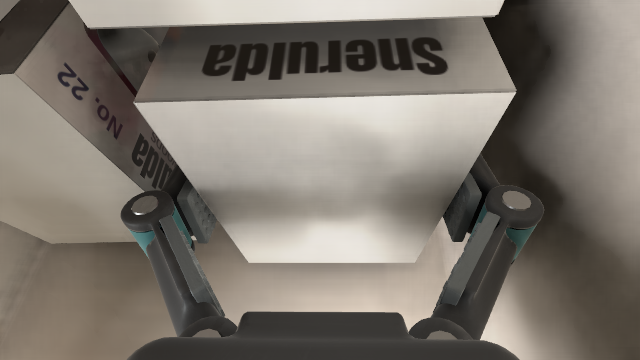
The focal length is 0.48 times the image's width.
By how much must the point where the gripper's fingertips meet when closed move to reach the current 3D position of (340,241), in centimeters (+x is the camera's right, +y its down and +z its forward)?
(0.6, 3.9, 0.3)

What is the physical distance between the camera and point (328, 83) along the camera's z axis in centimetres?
7.2

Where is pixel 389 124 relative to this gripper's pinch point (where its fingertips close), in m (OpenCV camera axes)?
(0.014, -0.001, -0.059)

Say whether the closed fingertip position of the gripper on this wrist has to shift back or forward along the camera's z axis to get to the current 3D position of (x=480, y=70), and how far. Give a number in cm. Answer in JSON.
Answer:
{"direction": "back", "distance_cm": 6.4}

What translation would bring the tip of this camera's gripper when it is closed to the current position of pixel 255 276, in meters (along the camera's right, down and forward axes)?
(-0.043, 0.071, 0.059)

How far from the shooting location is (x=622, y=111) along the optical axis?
79 millimetres

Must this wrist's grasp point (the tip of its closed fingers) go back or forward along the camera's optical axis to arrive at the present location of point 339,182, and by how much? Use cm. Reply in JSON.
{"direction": "back", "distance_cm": 3.7}

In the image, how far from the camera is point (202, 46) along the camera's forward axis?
0.271ft

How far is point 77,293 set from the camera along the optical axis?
0.195m

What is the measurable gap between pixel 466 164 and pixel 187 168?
81mm

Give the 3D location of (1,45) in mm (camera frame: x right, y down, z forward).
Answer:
(-85, -36, 85)

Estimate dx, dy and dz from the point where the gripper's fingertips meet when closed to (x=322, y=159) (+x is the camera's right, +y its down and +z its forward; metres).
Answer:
(-0.003, 0.006, -0.047)

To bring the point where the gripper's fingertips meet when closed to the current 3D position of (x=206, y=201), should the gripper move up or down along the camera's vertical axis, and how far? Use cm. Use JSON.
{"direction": "down", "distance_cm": 2.0}

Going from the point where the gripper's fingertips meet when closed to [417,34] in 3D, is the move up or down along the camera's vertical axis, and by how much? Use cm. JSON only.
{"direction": "up", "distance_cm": 2.5}

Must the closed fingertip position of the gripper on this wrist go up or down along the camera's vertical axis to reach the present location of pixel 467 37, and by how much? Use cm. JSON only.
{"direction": "up", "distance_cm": 2.3}

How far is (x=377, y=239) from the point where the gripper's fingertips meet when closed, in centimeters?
4.3

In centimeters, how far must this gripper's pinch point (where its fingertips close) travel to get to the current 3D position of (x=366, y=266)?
9.1

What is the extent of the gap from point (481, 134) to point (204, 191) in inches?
3.31

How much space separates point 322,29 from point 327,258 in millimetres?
107

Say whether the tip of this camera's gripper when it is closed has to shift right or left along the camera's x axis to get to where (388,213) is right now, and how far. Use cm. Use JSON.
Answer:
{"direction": "right", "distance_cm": 2.2}
